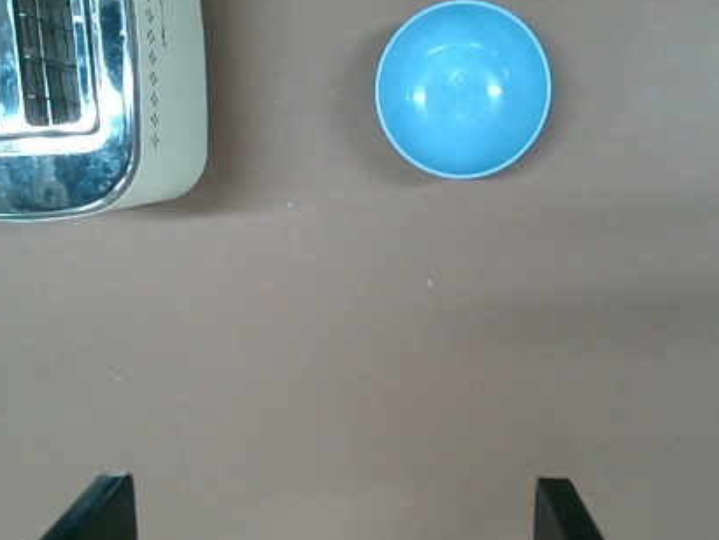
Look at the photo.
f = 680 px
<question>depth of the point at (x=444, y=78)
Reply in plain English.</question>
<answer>From the lens, the point at (x=444, y=78) is about 56 centimetres away.</answer>
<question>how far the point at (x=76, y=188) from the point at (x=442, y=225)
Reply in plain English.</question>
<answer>The segment joining the point at (x=76, y=188) and the point at (x=442, y=225) has a length of 30 centimetres.</answer>
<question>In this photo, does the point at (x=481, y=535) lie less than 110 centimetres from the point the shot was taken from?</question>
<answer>yes</answer>
